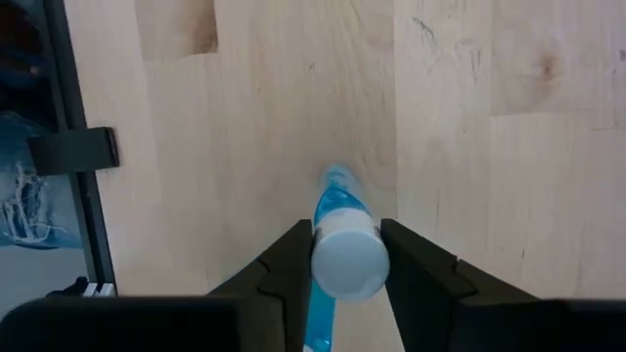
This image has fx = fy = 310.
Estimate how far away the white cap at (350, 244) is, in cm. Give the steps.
Real size ~ 2.7 cm
Opposite edges: (350, 208), (350, 299)
Size in the image = 299 - 208 = 91 px
Distance from the camera = focal length * real size / size in the image = 310 * 2.7 / 91 = 9.2 cm
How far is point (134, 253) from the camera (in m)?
0.209
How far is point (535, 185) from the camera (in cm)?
16.3
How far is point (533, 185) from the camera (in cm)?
16.3
